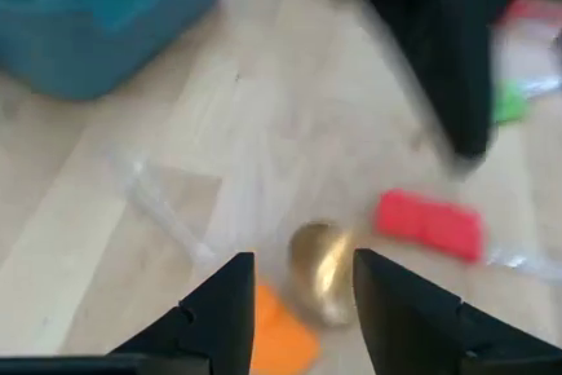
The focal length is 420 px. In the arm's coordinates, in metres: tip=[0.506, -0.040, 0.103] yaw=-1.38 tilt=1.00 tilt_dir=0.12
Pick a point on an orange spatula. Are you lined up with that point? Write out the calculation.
Orange spatula: pixel (278, 335)
Where the gripper would land if it went straight down: (262, 370)
Gap right in the image: about 0.007 m
Gap up in the image: about 0.016 m
Image right, in the arm's axes = (cos(yaw), sin(yaw)) = (cos(-1.38), sin(-1.38)) = (0.190, -0.982)
Image up, in the arm's axes = (-sin(yaw), cos(yaw)) = (0.982, 0.190)
Move = gap right * image right + gap up * image up = 0.007 * (0.190, -0.982) + 0.016 * (0.982, 0.190) = (0.017, -0.004) m
Goal = tip + move = (0.506, -0.040) + (0.017, -0.004) = (0.523, -0.044) m
Length of the move = sqrt(0.017^2 + (-0.004)^2) = 0.017 m
Lined up (within 0.02 m)? 0.017 < 0.02, so yes
